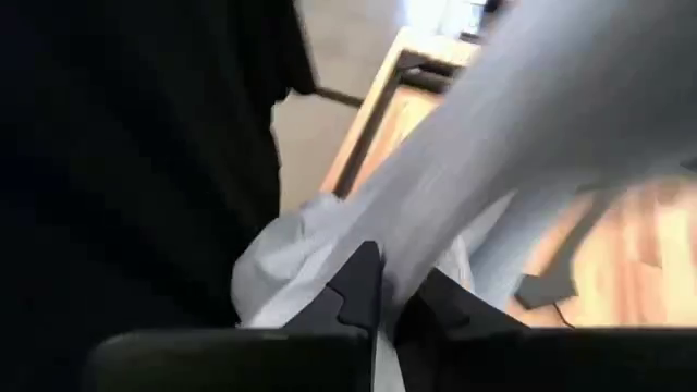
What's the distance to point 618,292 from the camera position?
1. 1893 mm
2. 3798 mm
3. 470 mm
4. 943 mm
3

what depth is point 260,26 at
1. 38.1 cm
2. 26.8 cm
1

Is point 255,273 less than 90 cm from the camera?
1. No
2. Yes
2

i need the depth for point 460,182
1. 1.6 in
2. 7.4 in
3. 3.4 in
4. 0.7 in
3

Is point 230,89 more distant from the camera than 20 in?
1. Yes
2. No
2

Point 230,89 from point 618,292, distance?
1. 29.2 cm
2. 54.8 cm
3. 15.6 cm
2

